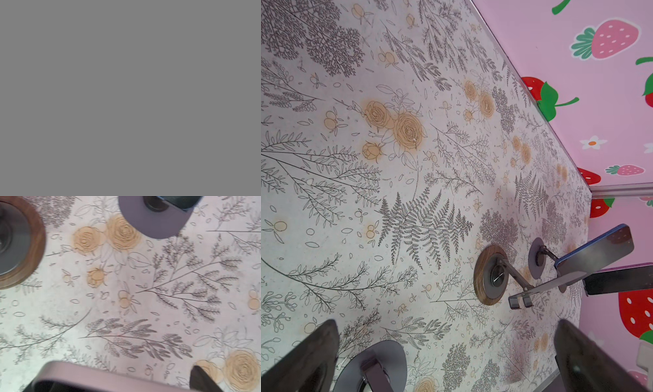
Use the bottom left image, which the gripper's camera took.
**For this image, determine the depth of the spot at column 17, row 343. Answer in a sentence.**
The spot at column 17, row 343 lies at roughly 18.0 cm from the camera.

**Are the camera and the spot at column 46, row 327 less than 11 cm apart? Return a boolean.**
false

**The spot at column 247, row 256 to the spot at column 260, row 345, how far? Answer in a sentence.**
The distance separating the spot at column 247, row 256 and the spot at column 260, row 345 is roughly 8.9 cm.

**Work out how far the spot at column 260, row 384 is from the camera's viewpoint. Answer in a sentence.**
The spot at column 260, row 384 has a depth from the camera of 20.3 cm.

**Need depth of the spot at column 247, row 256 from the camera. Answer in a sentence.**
The camera sees the spot at column 247, row 256 at a depth of 20.5 cm.

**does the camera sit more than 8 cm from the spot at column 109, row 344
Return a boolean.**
true

